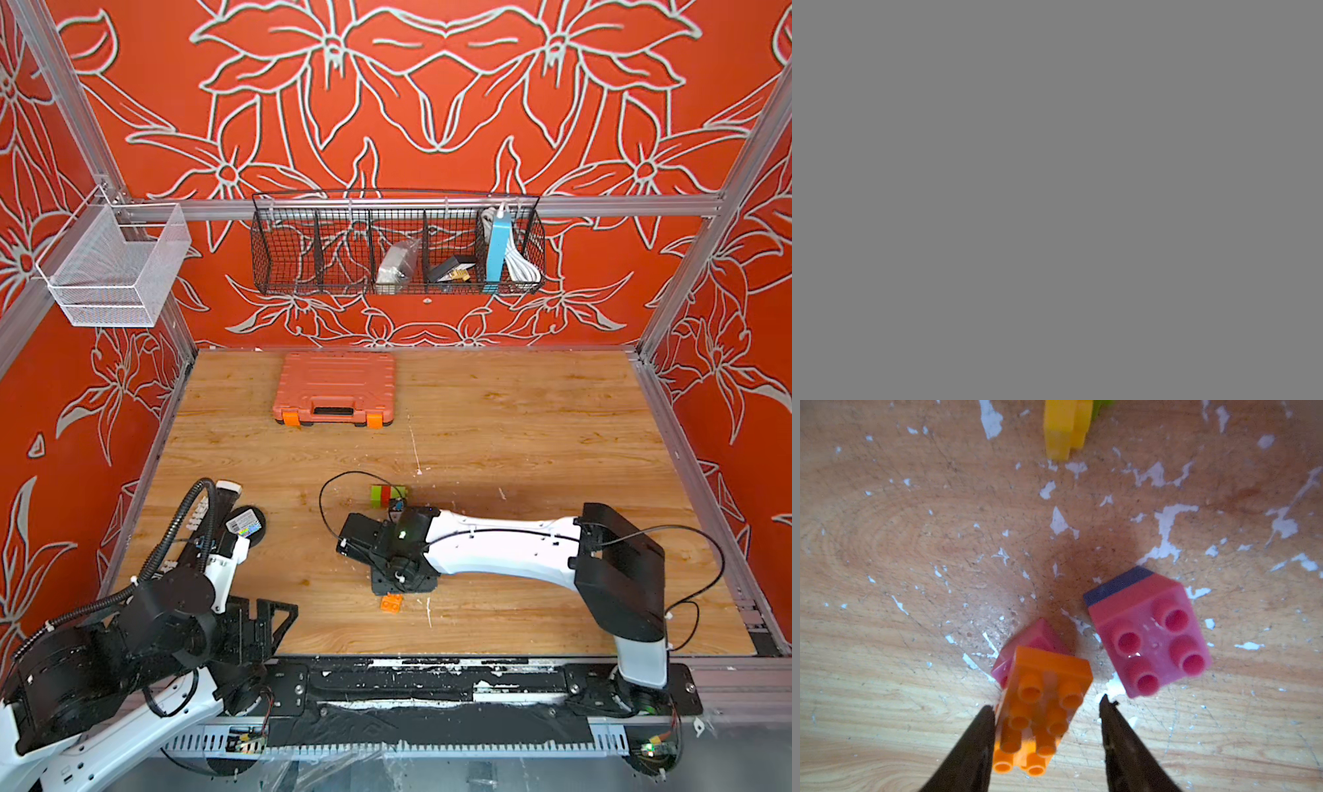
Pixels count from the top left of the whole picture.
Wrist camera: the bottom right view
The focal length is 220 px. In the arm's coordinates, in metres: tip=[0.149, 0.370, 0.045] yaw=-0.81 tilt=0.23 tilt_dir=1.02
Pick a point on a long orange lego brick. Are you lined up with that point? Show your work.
Long orange lego brick: at (1039, 706)
Where the gripper would land: (1049, 717)
Offset right in the image: about -0.004 m
Offset up in the image: about 0.011 m
Image right, in the arm's axes = (cos(yaw), sin(yaw)) = (cos(-0.81), sin(-0.81)) = (0.689, -0.724)
Image up, in the arm's axes = (-sin(yaw), cos(yaw)) = (0.724, 0.689)
Move = offset right * image right + offset up * image up = -0.004 * (0.689, -0.724) + 0.011 * (0.724, 0.689) = (0.005, 0.010) m
Goal = tip + move = (0.149, 0.370) + (0.005, 0.010) = (0.154, 0.380) m
Distance to move = sqrt(0.005^2 + 0.010^2) = 0.011 m
Lined up (within 0.02 m)? 0.011 < 0.02, so yes
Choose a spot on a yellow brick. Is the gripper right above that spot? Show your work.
Yellow brick: at (1065, 430)
Where the gripper would land: (1049, 717)
Offset right in the image: about 0.004 m
Offset up in the image: about 0.101 m
Image right, in the arm's axes = (cos(yaw), sin(yaw)) = (cos(-0.81), sin(-0.81)) = (0.689, -0.724)
Image up, in the arm's axes = (-sin(yaw), cos(yaw)) = (0.724, 0.689)
Move = offset right * image right + offset up * image up = 0.004 * (0.689, -0.724) + 0.101 * (0.724, 0.689) = (0.076, 0.067) m
Goal = tip + move = (0.149, 0.370) + (0.076, 0.067) = (0.225, 0.437) m
Distance to move = sqrt(0.076^2 + 0.067^2) = 0.101 m
Lined up (within 0.02 m)? 0.101 >= 0.02, so no
